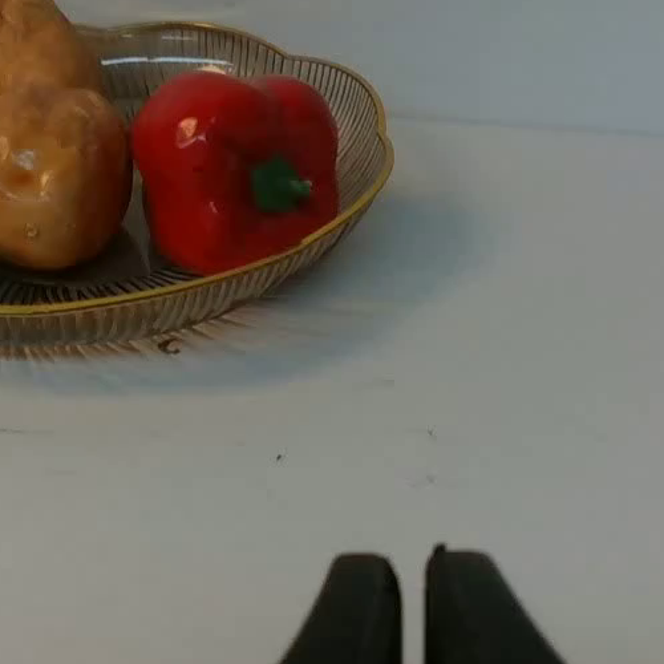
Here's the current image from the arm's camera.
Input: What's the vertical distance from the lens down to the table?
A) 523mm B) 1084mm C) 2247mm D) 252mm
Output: D
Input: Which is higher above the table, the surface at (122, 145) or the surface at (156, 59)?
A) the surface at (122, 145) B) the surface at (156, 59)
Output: A
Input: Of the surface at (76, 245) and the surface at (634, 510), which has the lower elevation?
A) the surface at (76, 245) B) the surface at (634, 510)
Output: B
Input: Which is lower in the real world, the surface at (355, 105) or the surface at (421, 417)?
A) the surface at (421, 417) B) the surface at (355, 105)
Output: A
